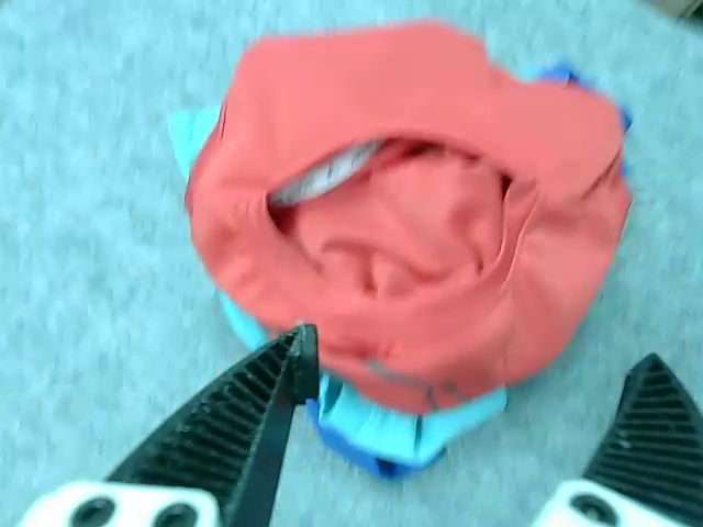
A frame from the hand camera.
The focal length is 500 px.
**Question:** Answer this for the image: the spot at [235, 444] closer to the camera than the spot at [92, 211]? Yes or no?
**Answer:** yes

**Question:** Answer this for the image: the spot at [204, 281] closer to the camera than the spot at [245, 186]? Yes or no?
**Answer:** no

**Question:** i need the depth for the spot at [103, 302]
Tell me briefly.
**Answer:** I'd say 31.4 cm.

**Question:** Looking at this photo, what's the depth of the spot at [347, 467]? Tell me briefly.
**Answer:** Somewhere near 29.3 cm.

